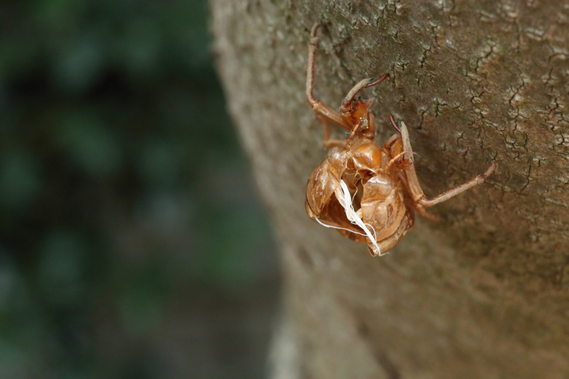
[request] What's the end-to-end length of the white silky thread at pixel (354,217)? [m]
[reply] 0.011m
